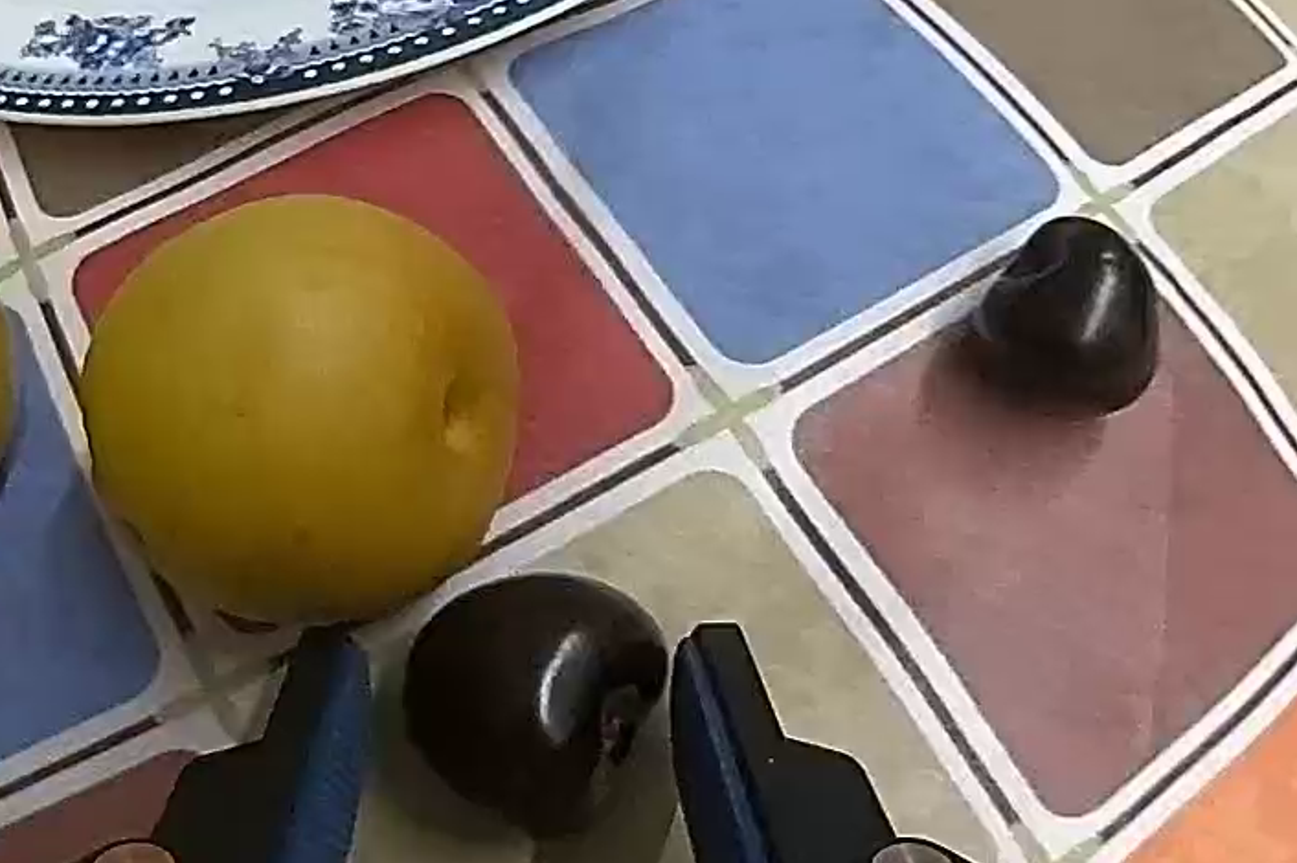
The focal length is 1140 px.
Operator: Suppose a robot drags the tan fruit at (302, 386) a little to the left. Relative to the image, is that away from the centre or toward the centre?
Robot: away from the centre
Operator: Which half of the photo could you skip when looking for the tan fruit at (302, 386), left or right?
Robot: right
